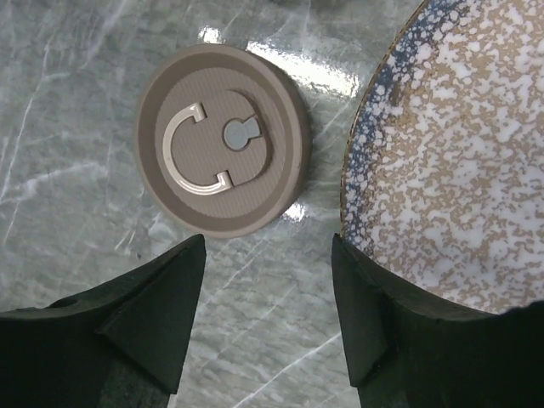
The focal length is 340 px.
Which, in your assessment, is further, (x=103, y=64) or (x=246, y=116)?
(x=103, y=64)

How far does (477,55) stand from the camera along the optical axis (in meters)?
0.151

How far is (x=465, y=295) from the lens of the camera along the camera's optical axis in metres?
0.177

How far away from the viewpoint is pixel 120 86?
0.767 ft

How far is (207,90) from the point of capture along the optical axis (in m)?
0.205

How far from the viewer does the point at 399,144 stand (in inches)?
6.65

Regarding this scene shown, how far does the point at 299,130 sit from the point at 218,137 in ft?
0.167

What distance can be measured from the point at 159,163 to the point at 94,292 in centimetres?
15.1

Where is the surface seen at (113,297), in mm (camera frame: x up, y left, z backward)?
(-23, 40, -81)

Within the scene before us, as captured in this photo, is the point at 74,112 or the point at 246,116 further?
the point at 74,112

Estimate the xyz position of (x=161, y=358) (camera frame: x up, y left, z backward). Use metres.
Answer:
(-0.045, 0.034, -0.095)

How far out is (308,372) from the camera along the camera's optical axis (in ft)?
0.764

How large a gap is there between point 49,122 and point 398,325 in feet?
0.986

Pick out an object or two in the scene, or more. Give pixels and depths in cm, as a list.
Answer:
- speckled plate (450, 161): 16.5 cm
- loose lid (223, 151): 19.9 cm

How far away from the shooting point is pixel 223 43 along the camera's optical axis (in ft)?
0.605

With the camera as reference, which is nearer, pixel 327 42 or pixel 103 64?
pixel 327 42

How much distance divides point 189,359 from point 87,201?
15.2 centimetres

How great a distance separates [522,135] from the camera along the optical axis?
15.3 centimetres
